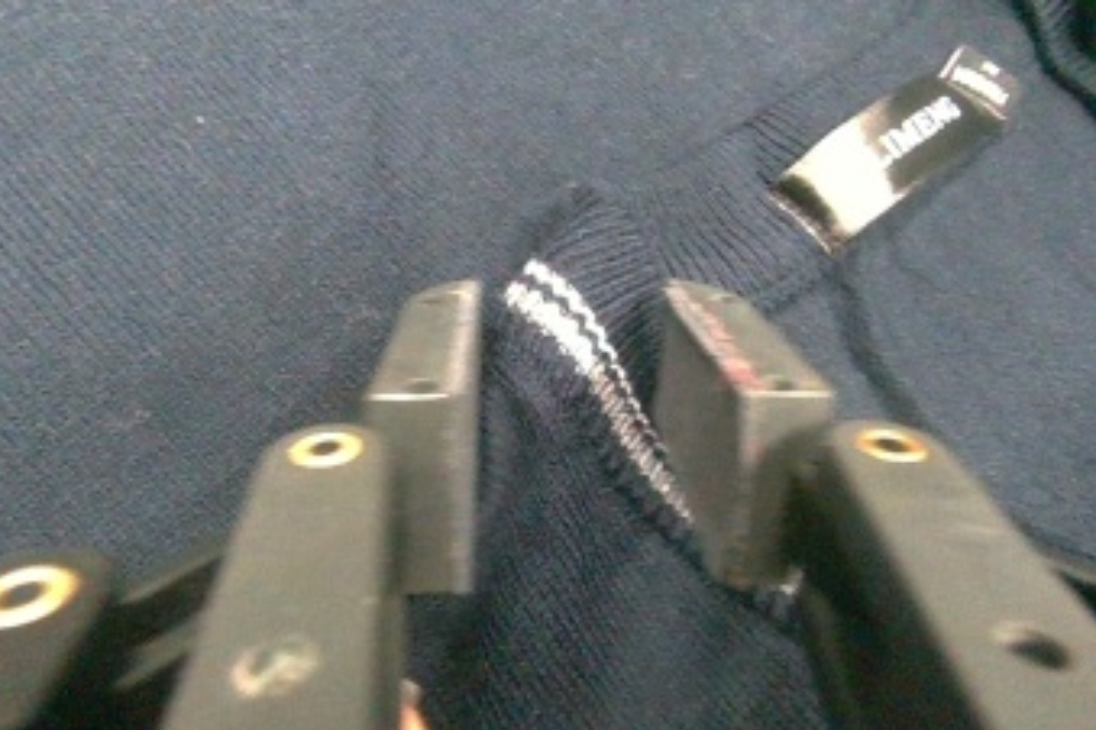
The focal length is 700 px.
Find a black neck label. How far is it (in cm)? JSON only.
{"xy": [929, 121], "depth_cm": 13.5}
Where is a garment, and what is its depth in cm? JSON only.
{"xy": [130, 285], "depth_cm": 9.1}
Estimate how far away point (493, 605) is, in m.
0.09
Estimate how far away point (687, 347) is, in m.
0.09
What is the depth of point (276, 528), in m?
0.06
